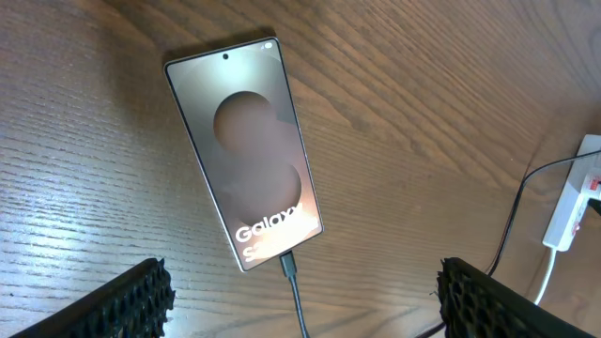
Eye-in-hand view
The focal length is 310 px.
Tell me the distance from the viewpoint to the phone at pixel column 228, row 81.
Answer: 20 cm
To pick up the phone at pixel column 228, row 81, how wide is it across?
Answer: 8 cm
The phone at pixel column 228, row 81 — how long is it?
Answer: 16 cm
